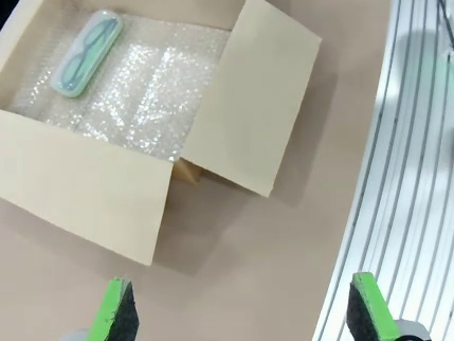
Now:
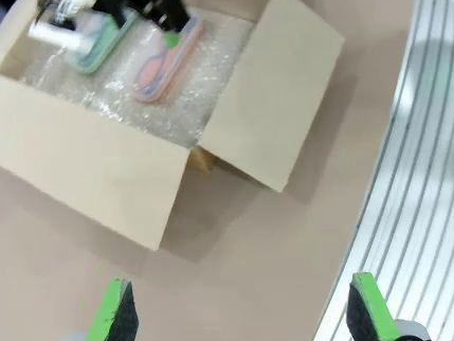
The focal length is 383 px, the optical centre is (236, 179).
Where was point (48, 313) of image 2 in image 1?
[53, 335]
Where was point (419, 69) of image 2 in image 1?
[403, 62]
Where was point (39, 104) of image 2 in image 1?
[27, 131]
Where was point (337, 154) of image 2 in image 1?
[323, 153]
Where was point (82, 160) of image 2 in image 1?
[72, 182]
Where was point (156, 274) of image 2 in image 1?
[154, 289]
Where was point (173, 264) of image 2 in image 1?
[169, 277]
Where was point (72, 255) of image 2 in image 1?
[72, 276]
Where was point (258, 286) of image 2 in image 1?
[256, 292]
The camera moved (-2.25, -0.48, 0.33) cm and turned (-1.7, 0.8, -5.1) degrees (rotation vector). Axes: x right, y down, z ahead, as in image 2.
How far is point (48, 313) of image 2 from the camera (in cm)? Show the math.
Match in image 1: (53, 335)
Lens distortion: too large to triangulate
Estimated depth ≈ 48.7 cm
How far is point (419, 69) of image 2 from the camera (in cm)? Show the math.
Match in image 1: (403, 62)
Lens distortion: too large to triangulate
Estimated depth ≈ 68.3 cm
